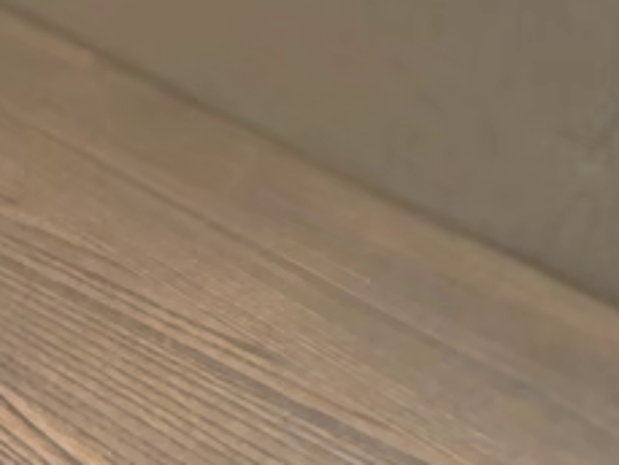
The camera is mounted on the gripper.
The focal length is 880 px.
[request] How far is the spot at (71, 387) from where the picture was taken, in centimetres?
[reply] Approx. 39.0 cm
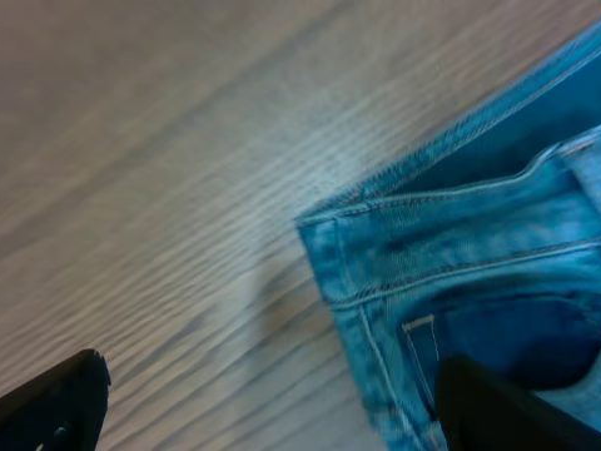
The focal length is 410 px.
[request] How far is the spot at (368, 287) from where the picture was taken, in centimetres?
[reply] Approx. 16.0 cm
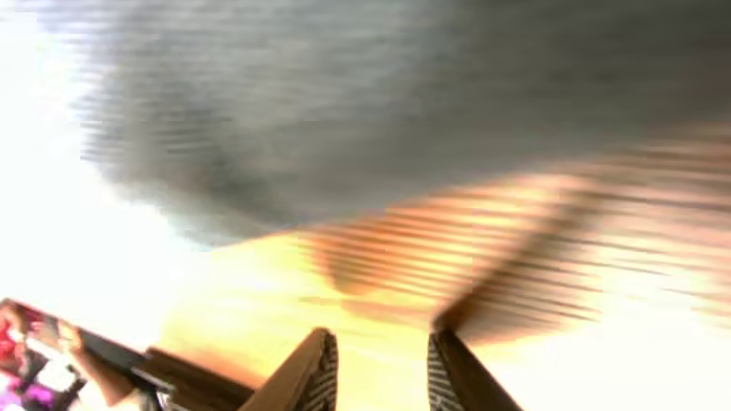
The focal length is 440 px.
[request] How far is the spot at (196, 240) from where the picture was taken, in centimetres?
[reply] Approx. 11.9 cm
